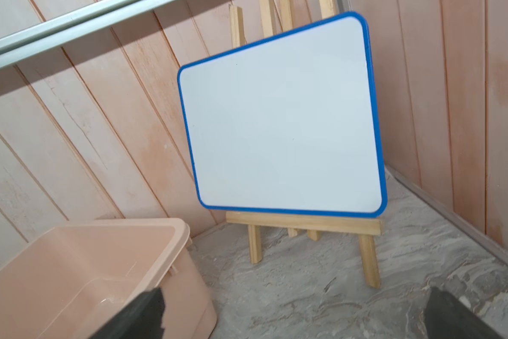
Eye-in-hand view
how much further forward from the gripper tips to the wooden stand located at (363, 227)
18.1 centimetres along the approach axis.
How big is the sideways gap from the hand to the wooden stand located at (363, 227), and which way?
Estimate: 7.0 centimetres to the right.
